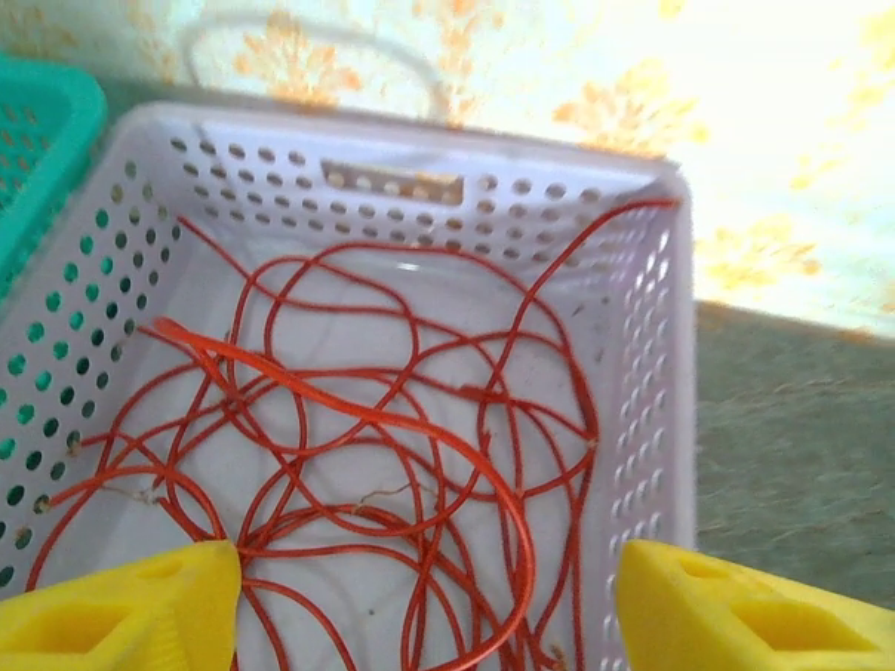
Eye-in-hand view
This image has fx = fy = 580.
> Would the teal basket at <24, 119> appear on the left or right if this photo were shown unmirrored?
left
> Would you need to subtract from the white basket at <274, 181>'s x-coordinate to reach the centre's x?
no
